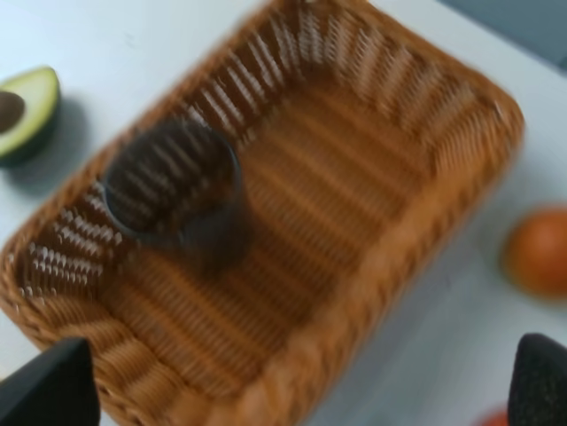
Q: Determine whether pixel (68,323) or pixel (281,131) is closer to the camera.
A: Pixel (68,323)
Q: How much more remote from the camera is pixel (44,90) than the basket near (416,223)? Answer in inches.
A: Roughly 3.2in
Q: Quick one: depth of pixel (274,272)? Answer in inches.
A: Roughly 14.4in
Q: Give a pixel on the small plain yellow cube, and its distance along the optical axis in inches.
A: Not in view
Q: Give a pixel on a blurred orange fruit, and its distance along the optical axis in inches.
A: (539,251), 12.7in
Q: Where in the image can you see the cup?
A: (173,182)
